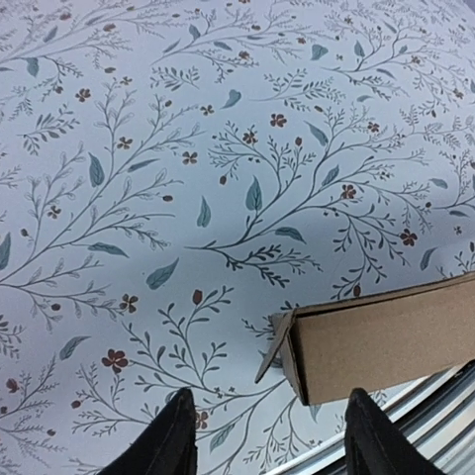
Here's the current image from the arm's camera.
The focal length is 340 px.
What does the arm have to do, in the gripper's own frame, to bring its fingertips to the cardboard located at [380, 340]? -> You'd move 5.7 centimetres to the right, 3.5 centimetres down and 6.5 centimetres forward.
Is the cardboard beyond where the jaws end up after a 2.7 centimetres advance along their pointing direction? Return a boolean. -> True
